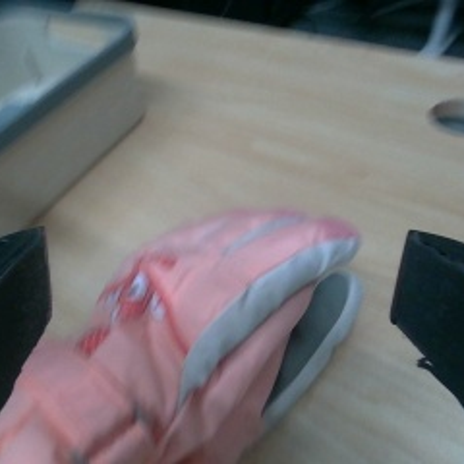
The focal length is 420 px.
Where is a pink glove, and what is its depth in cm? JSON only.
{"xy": [229, 304], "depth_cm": 16.4}
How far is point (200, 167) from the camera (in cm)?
35.4
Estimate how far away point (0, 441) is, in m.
0.135
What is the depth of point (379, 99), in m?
0.377
